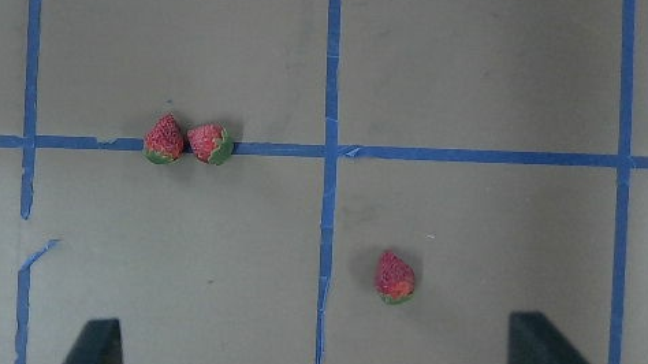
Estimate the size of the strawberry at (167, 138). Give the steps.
Real span ≈ 3.1 cm
Endpoints: (144, 150), (180, 132)
Span in the image = √((180 - 144)² + (150 - 132)²) = 40 px
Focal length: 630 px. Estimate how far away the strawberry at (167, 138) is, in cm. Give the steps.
Depth = focal length · real span / span in the image = 630 · 3.1 / 40 = 48.8 cm
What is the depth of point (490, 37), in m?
0.51
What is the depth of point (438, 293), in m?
0.51
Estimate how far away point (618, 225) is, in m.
0.51
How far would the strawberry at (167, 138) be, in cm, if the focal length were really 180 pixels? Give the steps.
Depth = focal length · real span / span in the image = 180 · 3.1 / 40 = 13.9 cm
